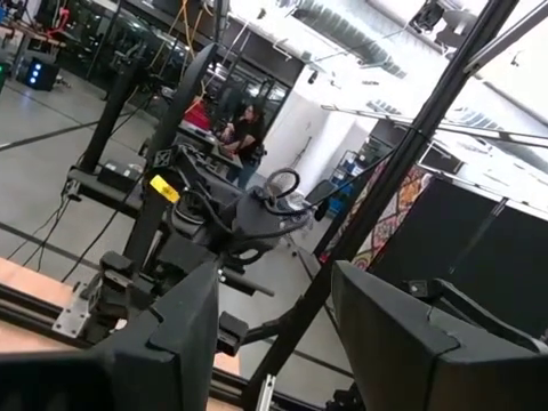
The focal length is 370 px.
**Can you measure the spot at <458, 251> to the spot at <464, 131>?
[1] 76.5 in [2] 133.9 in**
[1]

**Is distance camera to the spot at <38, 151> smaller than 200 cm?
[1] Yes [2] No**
[2]

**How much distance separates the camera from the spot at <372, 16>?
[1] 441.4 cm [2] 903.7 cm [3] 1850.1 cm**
[1]

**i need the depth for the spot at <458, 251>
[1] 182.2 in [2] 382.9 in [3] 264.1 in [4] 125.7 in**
[4]

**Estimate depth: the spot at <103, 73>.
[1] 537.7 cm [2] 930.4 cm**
[1]

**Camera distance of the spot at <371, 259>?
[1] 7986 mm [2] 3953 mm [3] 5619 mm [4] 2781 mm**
[2]

